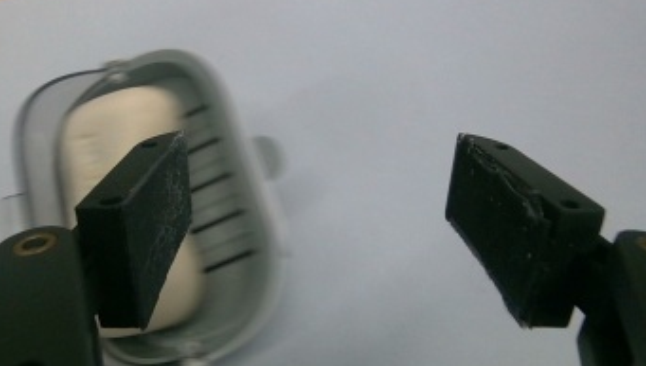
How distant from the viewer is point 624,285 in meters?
0.07

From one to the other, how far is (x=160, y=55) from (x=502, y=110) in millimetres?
187

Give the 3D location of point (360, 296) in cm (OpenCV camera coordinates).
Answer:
(1.7, 5.4, 19.9)

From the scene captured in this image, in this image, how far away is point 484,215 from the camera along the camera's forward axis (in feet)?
0.32

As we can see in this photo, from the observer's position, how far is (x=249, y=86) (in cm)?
22.6

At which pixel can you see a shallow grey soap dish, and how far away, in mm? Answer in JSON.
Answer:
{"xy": [258, 228], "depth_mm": 161}

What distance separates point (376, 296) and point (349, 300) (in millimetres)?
13

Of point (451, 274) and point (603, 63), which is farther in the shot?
point (603, 63)

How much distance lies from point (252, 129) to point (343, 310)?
0.10m

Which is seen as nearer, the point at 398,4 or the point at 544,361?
the point at 544,361

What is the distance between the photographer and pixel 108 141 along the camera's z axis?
15.5 centimetres

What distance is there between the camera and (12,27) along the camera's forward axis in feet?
0.72

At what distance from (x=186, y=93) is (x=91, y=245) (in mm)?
117

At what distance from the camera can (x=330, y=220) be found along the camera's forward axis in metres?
0.21

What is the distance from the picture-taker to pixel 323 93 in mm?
231

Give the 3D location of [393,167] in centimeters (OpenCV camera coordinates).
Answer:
(3.7, -0.8, 22.2)

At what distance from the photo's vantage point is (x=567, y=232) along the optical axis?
0.07 metres

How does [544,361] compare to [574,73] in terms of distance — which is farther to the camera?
[574,73]
